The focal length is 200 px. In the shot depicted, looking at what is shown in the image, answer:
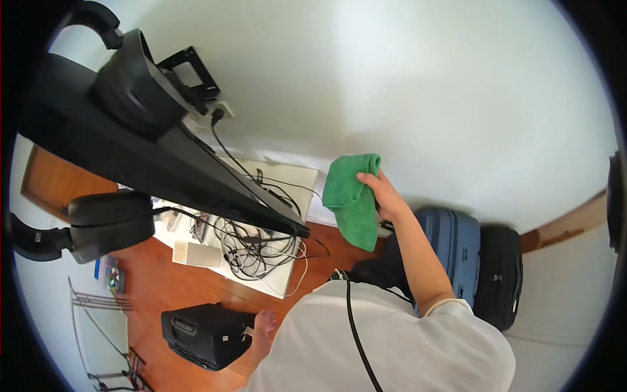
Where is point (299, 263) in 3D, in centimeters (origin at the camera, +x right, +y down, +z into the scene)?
(-6.0, 20.6, 65.4)

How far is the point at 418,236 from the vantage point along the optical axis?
14.19 inches

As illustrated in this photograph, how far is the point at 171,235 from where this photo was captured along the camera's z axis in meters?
0.728

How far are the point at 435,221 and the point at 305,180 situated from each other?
0.510 m

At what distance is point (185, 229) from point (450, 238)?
1.058 metres

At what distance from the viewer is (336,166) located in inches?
18.09

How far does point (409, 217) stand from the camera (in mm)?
373

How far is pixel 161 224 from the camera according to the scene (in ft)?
2.363

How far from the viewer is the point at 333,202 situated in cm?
46.8

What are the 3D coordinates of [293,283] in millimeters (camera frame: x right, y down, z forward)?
(-84, 283, 660)

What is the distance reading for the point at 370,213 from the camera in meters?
0.416

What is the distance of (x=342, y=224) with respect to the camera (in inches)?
18.62

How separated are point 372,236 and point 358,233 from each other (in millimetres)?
37

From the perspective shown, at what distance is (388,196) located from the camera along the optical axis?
1.226 feet

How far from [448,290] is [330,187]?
1.192 feet

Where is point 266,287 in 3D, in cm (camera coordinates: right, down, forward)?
(-17.0, 28.7, 61.2)
